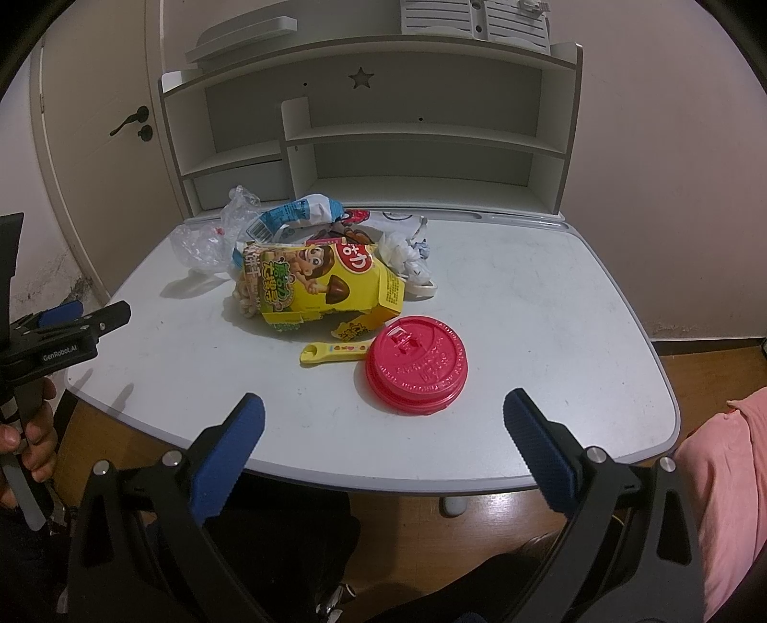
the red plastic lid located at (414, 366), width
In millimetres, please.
78
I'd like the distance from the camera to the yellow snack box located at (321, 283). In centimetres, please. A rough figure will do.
24
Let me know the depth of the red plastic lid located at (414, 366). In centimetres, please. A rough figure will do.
22
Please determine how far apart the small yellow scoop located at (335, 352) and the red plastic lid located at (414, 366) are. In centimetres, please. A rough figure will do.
7
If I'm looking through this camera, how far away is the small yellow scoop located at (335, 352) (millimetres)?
244
